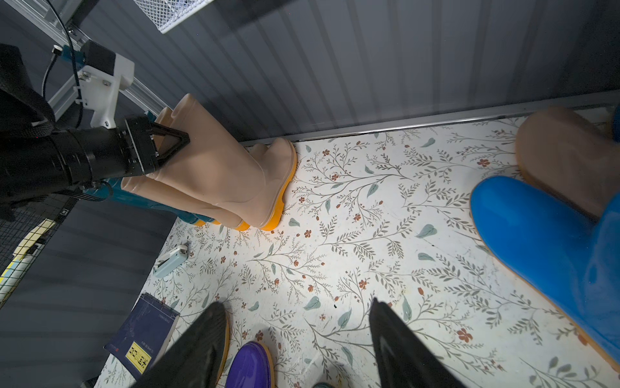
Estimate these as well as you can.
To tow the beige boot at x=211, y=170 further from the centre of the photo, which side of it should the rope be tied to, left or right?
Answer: left
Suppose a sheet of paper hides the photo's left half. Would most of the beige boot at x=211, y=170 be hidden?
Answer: yes
